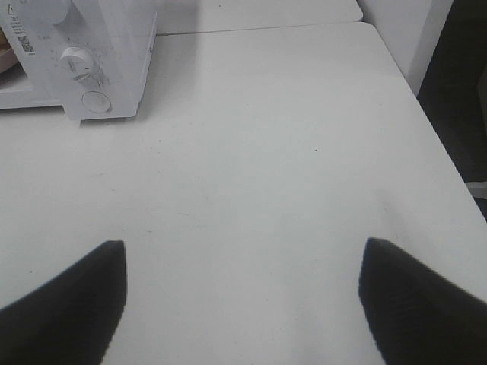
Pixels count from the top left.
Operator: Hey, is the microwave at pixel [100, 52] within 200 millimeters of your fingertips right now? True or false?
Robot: False.
